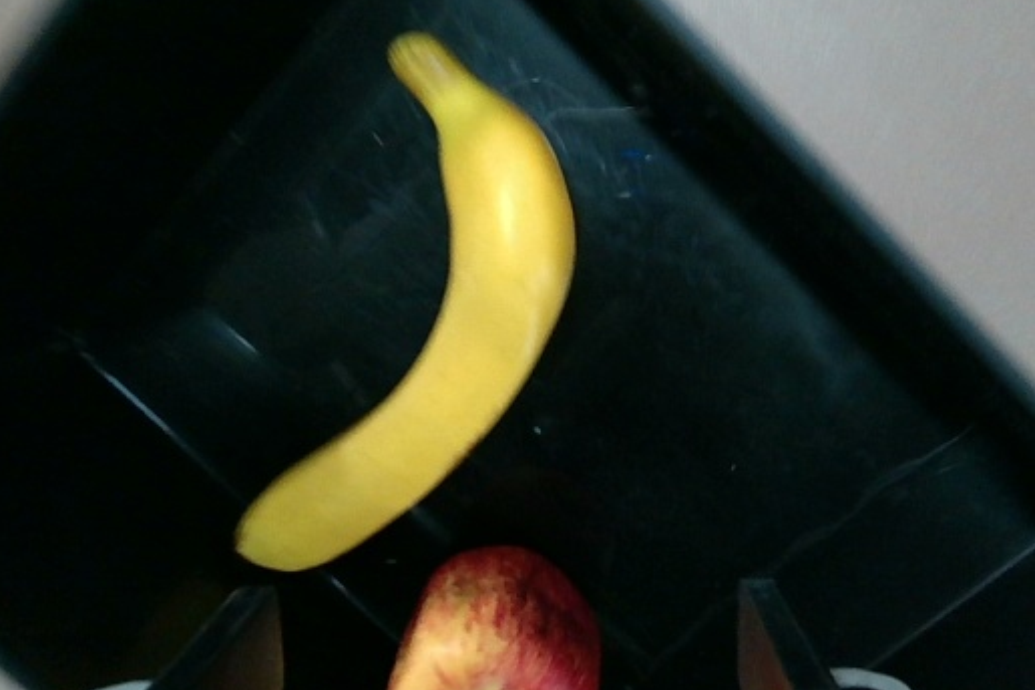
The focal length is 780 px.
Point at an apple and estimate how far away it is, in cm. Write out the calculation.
Location: (493, 670)
Edges: (394, 662), (601, 662)
Size in the image = 601 - 394 = 207 px
True size ≈ 6.7 cm
Distance = focal length * true size / size in the image = 780 * 6.7 / 207 = 25.2 cm
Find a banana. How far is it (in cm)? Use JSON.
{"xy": [457, 320], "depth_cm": 23.8}
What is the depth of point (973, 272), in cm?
25.5
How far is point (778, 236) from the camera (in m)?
0.26
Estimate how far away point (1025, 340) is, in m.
0.26
